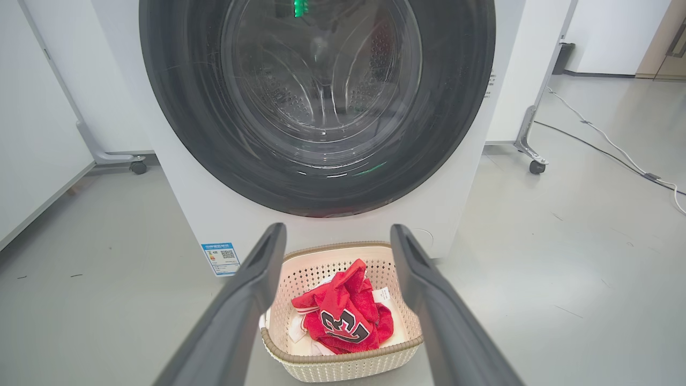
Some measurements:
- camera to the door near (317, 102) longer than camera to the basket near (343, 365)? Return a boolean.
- True
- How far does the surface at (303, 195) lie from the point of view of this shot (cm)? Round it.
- Around 45 cm.
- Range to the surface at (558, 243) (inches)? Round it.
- Around 29 in.
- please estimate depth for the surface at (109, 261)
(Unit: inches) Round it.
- Around 27 in.
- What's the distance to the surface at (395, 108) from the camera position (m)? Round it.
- Around 0.43 m.
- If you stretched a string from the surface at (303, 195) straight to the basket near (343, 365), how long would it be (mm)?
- Around 269 mm.
